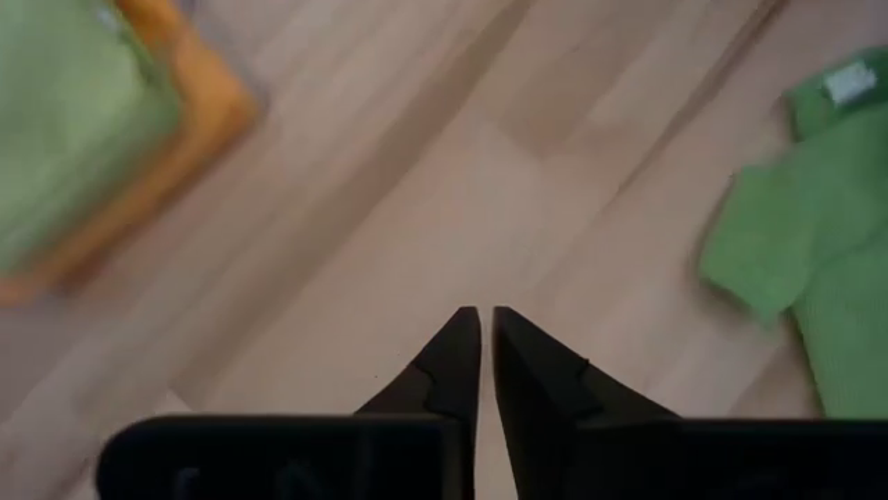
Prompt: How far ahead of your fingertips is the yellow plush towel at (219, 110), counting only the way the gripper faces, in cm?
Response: 19.9 cm

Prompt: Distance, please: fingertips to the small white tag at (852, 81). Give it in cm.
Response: 31.3 cm

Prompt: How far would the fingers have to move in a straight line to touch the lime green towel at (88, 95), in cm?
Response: 29.0 cm

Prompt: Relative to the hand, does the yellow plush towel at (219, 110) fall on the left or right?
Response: left

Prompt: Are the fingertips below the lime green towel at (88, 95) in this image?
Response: yes

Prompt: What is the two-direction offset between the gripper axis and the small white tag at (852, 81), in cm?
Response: right: 23.6 cm, then up: 6.2 cm

